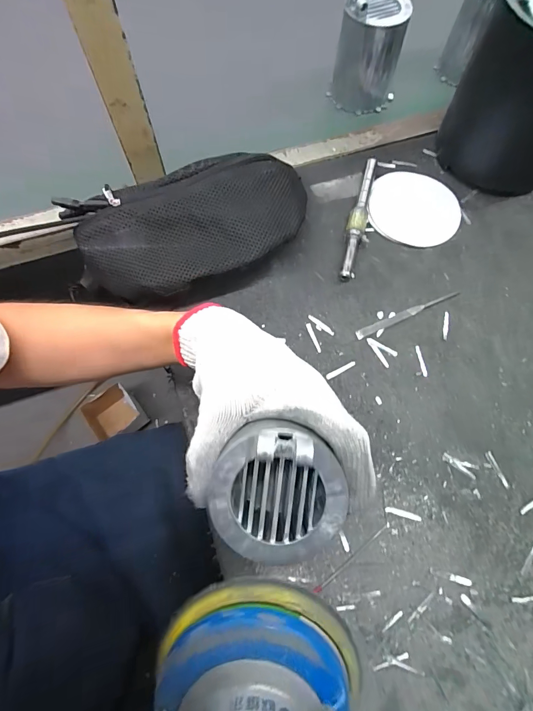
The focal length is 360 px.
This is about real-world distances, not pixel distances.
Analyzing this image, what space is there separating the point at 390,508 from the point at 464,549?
7.5cm

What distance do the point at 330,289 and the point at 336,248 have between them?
0.061m

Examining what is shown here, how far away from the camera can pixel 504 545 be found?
1.117 feet

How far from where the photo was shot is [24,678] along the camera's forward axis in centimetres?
31.1

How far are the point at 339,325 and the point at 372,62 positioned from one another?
15.08 inches

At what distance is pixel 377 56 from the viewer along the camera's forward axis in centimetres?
49.0

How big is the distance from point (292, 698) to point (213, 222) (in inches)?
15.30

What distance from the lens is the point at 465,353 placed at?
0.409 metres

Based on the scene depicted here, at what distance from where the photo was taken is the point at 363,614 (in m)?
0.317

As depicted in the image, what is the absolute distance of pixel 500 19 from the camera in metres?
0.364

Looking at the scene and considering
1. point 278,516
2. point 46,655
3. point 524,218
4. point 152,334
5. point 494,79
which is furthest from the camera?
point 524,218

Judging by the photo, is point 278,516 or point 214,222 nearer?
point 278,516

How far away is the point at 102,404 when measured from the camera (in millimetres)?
1111

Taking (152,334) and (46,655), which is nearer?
(152,334)

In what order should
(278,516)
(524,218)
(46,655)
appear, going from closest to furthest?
(278,516)
(46,655)
(524,218)

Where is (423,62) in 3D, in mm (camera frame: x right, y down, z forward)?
(267, -497, 610)

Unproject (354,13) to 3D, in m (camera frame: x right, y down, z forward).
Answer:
(0.115, -0.443, 0.465)

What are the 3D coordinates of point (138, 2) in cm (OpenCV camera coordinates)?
(-30.0, -83.1, 84.4)

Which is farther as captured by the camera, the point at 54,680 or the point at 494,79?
the point at 494,79

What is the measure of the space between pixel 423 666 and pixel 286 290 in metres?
0.380

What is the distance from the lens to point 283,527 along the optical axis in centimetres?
23.1

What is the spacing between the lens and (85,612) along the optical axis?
0.354 meters

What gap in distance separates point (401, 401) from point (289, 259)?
0.702ft
